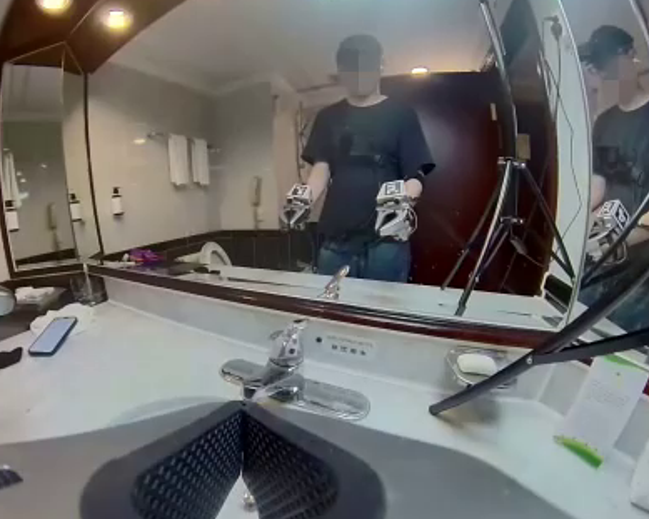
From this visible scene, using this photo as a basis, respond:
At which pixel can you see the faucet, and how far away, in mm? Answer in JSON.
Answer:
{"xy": [292, 374], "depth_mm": 356}

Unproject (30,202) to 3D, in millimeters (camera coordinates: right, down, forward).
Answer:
(-1409, -329, 689)

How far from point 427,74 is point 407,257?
1183mm

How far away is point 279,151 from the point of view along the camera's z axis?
6.192ft

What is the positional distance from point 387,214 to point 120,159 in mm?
1477

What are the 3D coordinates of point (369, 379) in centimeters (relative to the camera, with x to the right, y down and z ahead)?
(8.9, 21.4, 44.0)

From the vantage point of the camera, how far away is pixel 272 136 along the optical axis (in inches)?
71.68

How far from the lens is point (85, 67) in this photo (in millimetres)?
762

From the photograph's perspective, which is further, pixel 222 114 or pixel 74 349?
pixel 222 114

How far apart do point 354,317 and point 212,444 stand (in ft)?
1.231

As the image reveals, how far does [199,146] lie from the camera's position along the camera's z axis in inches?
65.16

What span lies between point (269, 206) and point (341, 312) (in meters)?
1.666

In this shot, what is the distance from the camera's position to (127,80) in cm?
106.9

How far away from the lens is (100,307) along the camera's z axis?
0.615 meters

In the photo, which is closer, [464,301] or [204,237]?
[464,301]

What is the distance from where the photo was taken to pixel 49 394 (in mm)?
237

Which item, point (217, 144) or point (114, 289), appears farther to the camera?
point (217, 144)

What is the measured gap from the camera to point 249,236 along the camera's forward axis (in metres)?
2.044
